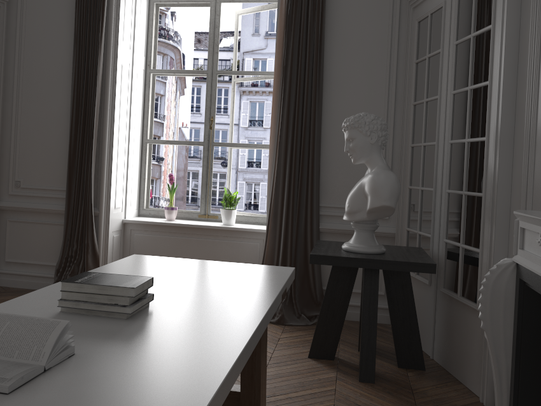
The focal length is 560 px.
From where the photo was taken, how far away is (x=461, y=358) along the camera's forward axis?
3596 millimetres

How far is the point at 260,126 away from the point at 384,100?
3.93m

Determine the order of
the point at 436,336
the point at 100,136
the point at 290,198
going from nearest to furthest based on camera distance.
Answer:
the point at 436,336 < the point at 290,198 < the point at 100,136

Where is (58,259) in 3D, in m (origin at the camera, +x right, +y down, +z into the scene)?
(-1.98, 0.53, 5.23)

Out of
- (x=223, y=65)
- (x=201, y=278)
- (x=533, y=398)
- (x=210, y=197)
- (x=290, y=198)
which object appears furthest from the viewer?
(x=223, y=65)

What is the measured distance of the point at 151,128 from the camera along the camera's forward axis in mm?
5950

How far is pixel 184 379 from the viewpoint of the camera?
136cm

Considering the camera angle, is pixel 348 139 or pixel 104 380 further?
pixel 348 139

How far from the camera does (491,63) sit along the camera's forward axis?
331cm

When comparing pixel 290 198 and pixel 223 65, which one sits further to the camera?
pixel 223 65

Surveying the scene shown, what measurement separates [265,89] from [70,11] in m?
3.80

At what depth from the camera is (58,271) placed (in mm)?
5173

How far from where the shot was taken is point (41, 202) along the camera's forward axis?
5311mm

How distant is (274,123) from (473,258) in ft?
6.81

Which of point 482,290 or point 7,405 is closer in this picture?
point 7,405

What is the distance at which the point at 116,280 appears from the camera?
1.93 meters

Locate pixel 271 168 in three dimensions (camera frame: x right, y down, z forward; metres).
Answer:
(0.01, -0.30, 4.86)

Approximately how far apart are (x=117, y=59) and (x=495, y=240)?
143 inches

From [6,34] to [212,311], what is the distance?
451cm

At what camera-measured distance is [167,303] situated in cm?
207

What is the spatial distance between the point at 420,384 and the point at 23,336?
2722mm

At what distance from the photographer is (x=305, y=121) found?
476 centimetres

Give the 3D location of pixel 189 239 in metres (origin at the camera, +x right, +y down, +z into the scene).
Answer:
(-0.78, 0.35, 5.48)
